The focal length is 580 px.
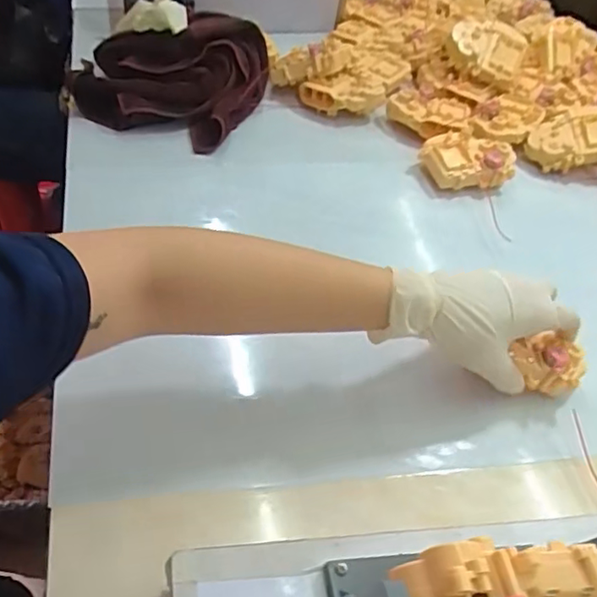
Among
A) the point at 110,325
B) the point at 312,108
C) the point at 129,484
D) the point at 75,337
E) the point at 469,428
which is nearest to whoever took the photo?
the point at 75,337

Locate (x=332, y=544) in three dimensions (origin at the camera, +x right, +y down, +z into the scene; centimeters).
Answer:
(1.9, 14.0, 31.8)

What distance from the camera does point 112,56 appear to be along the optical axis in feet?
2.396

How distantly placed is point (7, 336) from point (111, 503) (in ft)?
0.590

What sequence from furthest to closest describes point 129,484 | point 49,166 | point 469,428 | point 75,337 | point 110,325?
point 49,166, point 469,428, point 129,484, point 110,325, point 75,337

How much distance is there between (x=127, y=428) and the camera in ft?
1.368

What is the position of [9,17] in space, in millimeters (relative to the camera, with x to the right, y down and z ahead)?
(-508, -487, 1020)

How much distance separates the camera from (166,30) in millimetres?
709

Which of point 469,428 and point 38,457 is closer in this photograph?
point 469,428

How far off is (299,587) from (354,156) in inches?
20.51

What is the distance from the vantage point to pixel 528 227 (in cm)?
66.7

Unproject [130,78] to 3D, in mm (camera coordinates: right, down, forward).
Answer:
(-204, -261, 709)

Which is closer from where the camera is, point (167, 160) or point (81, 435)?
point (81, 435)

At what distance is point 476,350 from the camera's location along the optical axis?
44.4cm

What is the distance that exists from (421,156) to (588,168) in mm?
201

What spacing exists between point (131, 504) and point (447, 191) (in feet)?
1.604

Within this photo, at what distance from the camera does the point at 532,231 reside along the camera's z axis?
66.1 cm

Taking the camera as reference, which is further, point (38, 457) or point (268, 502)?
point (38, 457)

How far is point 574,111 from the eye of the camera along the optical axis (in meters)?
0.783

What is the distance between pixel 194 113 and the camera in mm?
698

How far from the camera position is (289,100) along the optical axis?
2.588 ft

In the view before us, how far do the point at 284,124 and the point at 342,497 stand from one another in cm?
49.7

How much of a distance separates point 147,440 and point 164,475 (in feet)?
0.100
